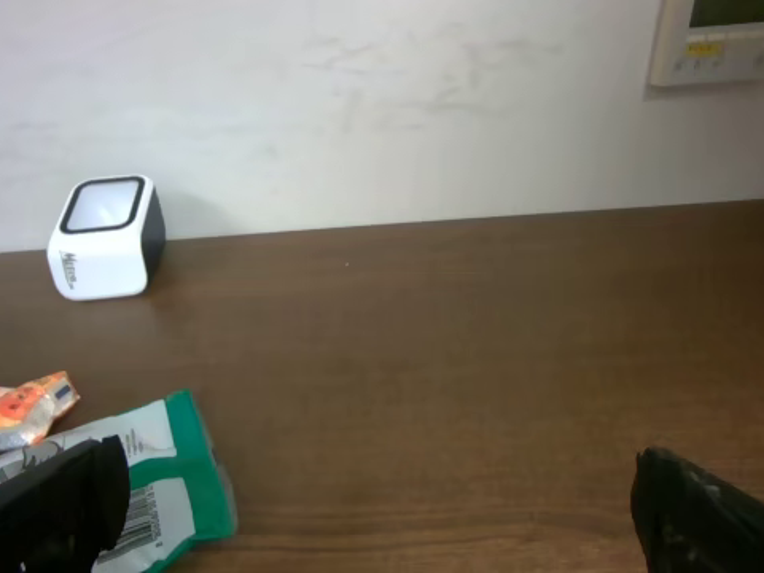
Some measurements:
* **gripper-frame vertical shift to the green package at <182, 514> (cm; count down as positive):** 15
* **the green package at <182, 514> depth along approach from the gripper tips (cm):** 12
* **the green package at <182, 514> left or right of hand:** left
